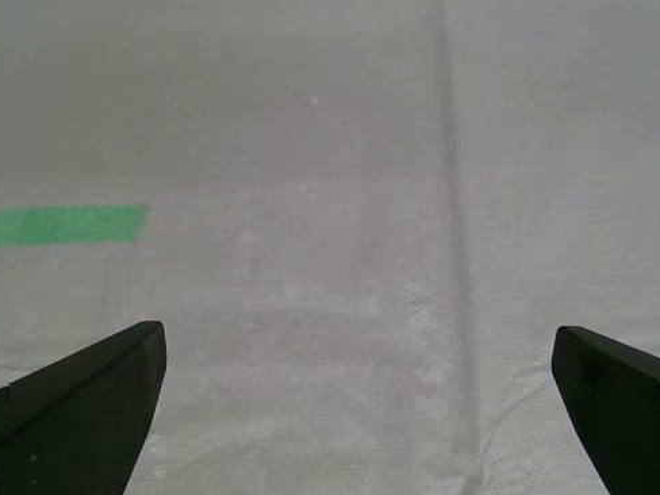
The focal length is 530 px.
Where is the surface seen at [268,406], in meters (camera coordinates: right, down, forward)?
(-0.031, 0.081, 0.263)

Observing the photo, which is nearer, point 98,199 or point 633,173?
point 98,199

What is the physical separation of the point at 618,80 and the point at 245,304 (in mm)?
241

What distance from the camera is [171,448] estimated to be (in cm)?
25.8

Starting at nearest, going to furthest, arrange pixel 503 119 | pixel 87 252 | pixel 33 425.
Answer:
pixel 33 425
pixel 87 252
pixel 503 119

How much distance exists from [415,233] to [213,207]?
0.107 meters

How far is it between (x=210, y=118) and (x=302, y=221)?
0.074 metres

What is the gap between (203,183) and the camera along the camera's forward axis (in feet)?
0.895

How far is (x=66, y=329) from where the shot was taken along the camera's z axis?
0.855 feet

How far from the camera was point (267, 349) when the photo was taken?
266 millimetres

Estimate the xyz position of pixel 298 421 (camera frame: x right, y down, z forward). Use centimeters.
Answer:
(-1.6, 8.8, 26.4)

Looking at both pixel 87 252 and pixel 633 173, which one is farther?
pixel 633 173

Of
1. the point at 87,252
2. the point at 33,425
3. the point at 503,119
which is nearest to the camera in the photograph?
the point at 33,425

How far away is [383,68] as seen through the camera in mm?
285

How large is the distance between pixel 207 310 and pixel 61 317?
74 millimetres

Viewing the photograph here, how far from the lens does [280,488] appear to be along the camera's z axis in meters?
0.260

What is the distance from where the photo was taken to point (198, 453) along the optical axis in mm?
259

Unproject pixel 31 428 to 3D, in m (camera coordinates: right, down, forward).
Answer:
(-0.037, 0.022, 0.062)

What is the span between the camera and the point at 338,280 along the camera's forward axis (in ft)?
0.894

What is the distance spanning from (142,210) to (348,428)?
0.505 ft

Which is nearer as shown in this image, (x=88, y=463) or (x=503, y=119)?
(x=88, y=463)

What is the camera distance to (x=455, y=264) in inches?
10.94

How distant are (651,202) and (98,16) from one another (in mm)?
319
